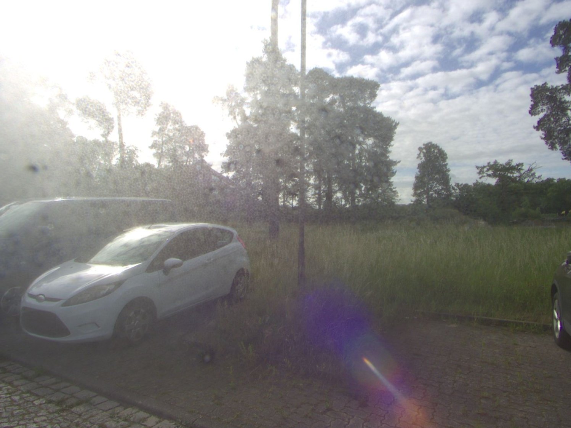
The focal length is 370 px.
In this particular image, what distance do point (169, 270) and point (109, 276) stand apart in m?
0.80

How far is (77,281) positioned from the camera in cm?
440

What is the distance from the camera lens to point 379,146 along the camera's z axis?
49409 mm

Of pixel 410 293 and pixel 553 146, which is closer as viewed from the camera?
pixel 410 293

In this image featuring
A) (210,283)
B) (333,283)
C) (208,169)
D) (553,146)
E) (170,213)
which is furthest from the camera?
(208,169)

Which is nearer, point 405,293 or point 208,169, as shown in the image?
point 405,293

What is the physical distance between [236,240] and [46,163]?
40174 mm

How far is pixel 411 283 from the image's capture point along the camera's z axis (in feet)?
22.9

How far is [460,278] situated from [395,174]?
43137 millimetres

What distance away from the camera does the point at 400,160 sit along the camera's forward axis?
46.6 m

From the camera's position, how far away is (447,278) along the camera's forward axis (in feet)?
22.3

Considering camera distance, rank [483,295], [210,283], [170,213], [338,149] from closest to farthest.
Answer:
[210,283]
[483,295]
[170,213]
[338,149]

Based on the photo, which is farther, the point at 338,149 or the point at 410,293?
the point at 338,149

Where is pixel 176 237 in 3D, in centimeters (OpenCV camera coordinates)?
(-166, 34, 557)

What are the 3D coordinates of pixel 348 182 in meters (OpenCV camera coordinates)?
(9.12, -4.35, 55.49)

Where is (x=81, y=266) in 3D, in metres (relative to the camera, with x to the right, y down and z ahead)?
(-2.78, 0.68, 4.92)

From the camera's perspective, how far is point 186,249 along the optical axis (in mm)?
7146

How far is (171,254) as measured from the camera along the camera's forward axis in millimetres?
6334

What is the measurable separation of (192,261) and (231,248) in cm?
111

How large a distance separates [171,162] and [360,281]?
67145mm

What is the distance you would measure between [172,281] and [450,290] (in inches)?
186

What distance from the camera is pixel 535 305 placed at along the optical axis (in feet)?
19.9

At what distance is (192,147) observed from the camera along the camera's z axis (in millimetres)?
63660
